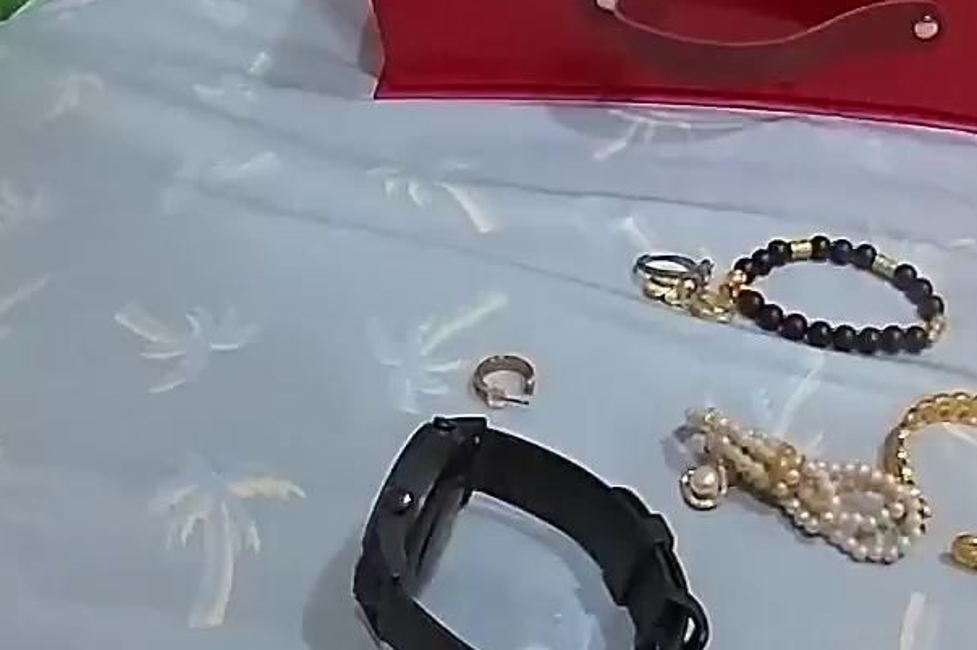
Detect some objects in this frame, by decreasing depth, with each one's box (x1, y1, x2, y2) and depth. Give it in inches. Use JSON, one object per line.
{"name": "black bead bracelet", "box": [636, 236, 946, 354], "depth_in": 11.8}
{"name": "gold ring", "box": [469, 352, 537, 409], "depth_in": 11.2}
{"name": "pearl bracelet", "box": [679, 409, 927, 564], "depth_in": 9.0}

